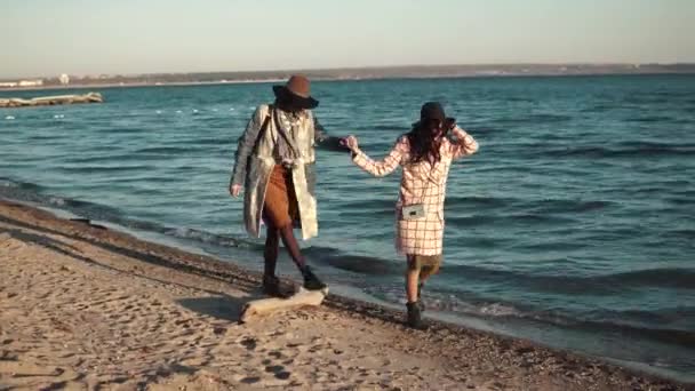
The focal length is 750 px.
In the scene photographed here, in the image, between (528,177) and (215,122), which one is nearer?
(528,177)

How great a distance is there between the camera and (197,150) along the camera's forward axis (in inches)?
983

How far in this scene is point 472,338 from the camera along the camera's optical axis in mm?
5820

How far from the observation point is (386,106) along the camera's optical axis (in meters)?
60.4

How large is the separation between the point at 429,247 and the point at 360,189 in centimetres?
956

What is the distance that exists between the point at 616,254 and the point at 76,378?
276 inches

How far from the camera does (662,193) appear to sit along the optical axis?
14.0m

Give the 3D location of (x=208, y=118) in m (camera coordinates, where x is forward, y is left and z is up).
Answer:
(48.84, 9.10, 5.05)

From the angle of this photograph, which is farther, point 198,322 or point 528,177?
point 528,177

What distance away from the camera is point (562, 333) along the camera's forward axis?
20.9ft

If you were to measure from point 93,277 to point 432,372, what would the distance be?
11.9ft

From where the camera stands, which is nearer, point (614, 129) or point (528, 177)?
point (528, 177)

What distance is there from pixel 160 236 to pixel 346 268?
10.9 ft

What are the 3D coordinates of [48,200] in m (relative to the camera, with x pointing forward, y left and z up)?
(14.32, 5.74, -0.10)

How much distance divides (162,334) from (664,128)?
28513mm

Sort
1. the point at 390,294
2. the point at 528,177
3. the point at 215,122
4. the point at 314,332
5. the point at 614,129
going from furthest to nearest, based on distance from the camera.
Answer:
the point at 215,122 → the point at 614,129 → the point at 528,177 → the point at 390,294 → the point at 314,332

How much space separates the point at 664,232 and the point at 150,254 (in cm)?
695

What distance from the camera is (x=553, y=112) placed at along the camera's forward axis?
44.4m

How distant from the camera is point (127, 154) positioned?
2359cm

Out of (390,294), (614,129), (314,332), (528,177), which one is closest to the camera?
(314,332)

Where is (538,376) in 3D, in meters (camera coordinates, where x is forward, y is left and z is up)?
(4.98, -1.28, -1.21)

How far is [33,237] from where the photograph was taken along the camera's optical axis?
940cm

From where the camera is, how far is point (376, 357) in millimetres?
4945
